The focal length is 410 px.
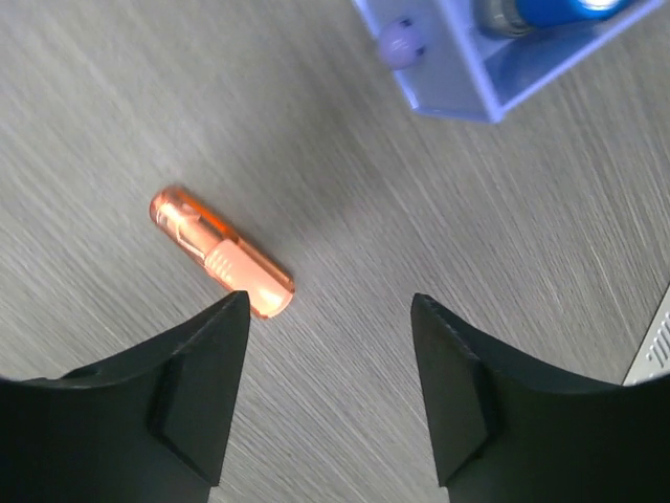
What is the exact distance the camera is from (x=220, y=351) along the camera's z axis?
0.112 meters

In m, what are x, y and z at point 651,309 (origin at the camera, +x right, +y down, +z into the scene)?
(0.221, 0.041, 0.284)

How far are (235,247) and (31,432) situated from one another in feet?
0.528

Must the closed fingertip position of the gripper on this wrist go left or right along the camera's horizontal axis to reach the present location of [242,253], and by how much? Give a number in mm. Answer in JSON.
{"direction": "left", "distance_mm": 45}

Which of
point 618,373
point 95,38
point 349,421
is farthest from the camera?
point 618,373

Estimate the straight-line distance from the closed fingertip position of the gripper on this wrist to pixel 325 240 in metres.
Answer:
0.081

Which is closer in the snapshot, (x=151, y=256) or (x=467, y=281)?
(x=151, y=256)

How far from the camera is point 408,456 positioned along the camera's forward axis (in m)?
0.288

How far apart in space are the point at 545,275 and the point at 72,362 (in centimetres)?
28.5

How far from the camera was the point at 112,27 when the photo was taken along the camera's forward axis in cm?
17.9

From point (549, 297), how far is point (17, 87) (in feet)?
1.017

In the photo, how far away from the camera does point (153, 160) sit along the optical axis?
0.199 metres

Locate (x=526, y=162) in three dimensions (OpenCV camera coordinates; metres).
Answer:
(0.108, -0.050, 0.233)

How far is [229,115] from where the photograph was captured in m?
0.199

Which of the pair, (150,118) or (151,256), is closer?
(150,118)

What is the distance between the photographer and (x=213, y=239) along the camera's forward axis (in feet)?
0.669

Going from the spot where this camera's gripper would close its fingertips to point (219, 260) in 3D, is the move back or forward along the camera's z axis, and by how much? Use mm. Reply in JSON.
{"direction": "forward", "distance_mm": 57}

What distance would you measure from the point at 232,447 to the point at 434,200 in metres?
0.198

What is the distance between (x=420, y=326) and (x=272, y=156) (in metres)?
0.119

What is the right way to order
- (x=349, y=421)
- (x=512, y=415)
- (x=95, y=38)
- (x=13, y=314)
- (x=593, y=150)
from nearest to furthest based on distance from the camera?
(x=512, y=415)
(x=95, y=38)
(x=13, y=314)
(x=593, y=150)
(x=349, y=421)

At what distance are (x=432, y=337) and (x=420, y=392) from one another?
17.1 centimetres

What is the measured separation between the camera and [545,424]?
5.4 cm

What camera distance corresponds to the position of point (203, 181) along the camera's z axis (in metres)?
0.206

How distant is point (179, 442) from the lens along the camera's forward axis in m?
0.085

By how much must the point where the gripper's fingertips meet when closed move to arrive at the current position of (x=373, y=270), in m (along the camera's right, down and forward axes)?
(0.024, -0.007, 0.089)

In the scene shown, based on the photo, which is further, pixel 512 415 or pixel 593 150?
pixel 593 150

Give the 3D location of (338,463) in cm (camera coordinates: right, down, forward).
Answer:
(0.1, 14.5, 27.9)
